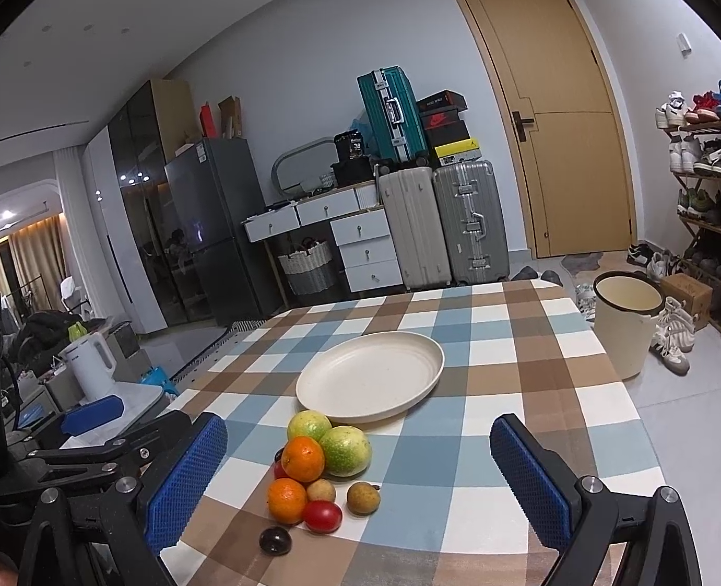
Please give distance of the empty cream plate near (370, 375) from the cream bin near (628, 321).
~71.8 cm

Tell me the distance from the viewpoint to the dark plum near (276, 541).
~19.1 cm

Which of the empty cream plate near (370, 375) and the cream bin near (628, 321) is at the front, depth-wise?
the empty cream plate

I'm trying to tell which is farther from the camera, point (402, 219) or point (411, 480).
point (402, 219)

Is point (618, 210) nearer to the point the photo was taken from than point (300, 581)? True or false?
false

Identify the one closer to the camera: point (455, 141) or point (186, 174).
point (455, 141)

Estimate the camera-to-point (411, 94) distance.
~166.0 cm

